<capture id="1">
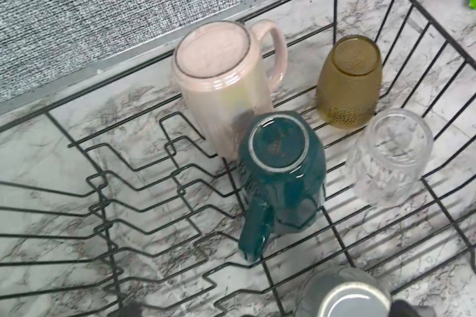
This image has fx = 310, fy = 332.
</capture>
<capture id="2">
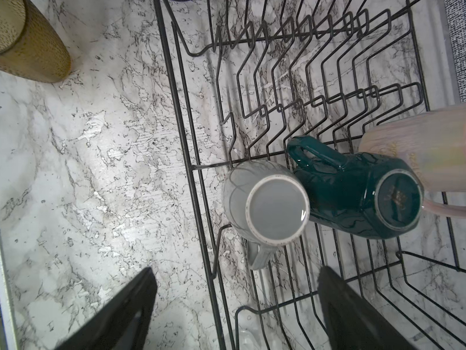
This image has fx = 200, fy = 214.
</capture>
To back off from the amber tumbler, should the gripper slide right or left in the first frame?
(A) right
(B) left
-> (B) left
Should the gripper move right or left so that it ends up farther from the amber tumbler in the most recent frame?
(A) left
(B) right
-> (B) right
